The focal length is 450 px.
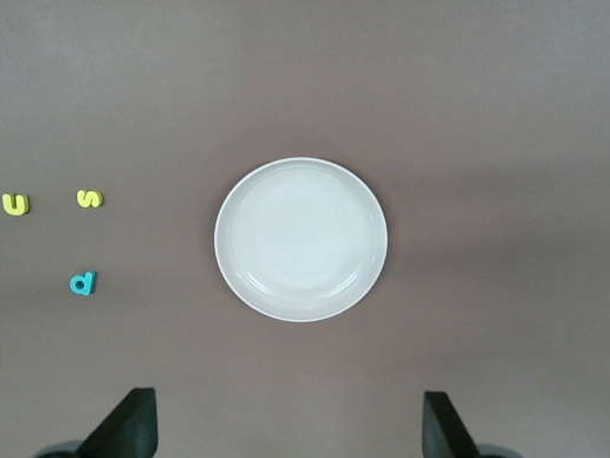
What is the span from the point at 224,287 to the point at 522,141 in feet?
1.287

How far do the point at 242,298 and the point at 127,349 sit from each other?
17.8 centimetres

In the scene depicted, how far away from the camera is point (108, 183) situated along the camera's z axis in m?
0.526

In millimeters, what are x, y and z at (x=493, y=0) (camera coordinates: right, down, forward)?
(197, -238, 465)

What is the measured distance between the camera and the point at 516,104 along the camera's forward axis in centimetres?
49.4

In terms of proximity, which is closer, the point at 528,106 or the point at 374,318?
the point at 528,106

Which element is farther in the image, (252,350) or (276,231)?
(252,350)

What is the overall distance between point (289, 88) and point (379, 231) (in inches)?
7.41

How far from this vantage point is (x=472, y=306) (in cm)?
56.7

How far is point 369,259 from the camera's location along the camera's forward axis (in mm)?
537

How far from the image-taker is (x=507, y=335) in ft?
1.898

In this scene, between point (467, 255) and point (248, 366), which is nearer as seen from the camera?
point (467, 255)

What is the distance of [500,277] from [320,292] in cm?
22.6

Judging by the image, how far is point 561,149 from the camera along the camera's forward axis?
1.666 feet

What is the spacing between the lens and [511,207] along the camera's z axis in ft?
1.734

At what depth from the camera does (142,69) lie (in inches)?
19.27

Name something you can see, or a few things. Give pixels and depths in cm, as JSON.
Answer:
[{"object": "beige plate", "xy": [300, 240], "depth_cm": 53.9}]

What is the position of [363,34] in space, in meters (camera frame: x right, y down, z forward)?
(0.062, -0.205, 0.476)
